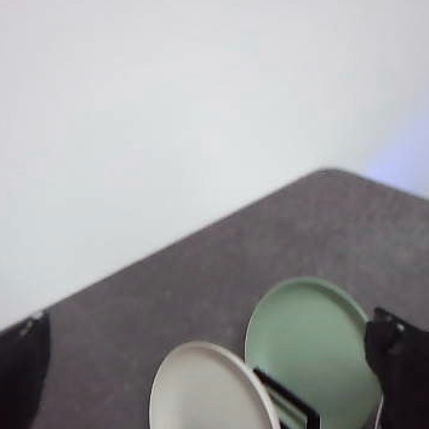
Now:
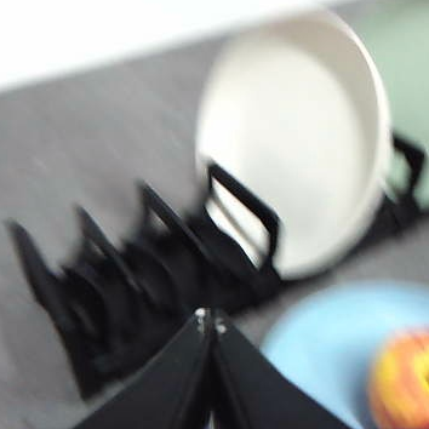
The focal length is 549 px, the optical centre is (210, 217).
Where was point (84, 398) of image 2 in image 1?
out of view
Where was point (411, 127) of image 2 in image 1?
[307, 383]
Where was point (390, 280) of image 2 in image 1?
out of view
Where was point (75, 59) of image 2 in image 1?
[34, 310]
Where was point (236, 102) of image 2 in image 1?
[176, 391]
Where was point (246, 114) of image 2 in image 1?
[184, 400]
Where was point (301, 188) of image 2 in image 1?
out of view
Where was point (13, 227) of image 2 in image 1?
out of view
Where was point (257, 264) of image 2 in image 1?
out of view
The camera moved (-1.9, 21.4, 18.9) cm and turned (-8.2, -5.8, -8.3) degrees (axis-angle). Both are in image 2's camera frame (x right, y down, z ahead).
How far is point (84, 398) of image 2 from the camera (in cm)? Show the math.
Match in image 1: out of view, so can't triangulate
Depth by eye ≈ 37.5 cm
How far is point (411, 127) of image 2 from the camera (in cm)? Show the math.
Match in image 1: (307, 383)
Lens distortion: small
Without the rotation = (307, 383) rotated by (8.2, 5.8, 8.3) degrees = (342, 319)
Disparity in y = 319 − 127 = 192 px
Pixels from centre = 319 − 217 = 102 px
Depth = (focal length × move down − pixels from centre × move ahead) ÷ disparity = (549 × 21.4 − 102 × 18.9) ÷ 192 = (11748.6 − 1927.8) ÷ 192 = 9820.8 ÷ 192 = 51.1 cm
